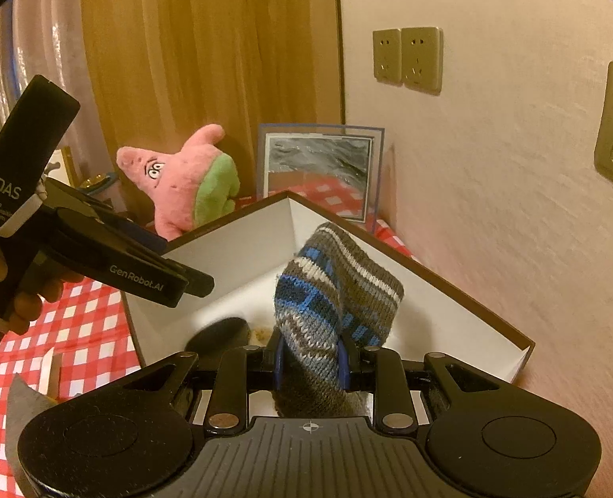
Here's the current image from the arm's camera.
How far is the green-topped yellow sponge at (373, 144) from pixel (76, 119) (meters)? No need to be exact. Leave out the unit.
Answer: Green-topped yellow sponge not found.
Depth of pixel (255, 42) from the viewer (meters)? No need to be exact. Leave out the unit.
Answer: 0.46
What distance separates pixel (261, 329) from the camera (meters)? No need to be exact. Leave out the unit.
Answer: 0.34
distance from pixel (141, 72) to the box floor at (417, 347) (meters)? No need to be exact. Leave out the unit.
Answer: 0.63
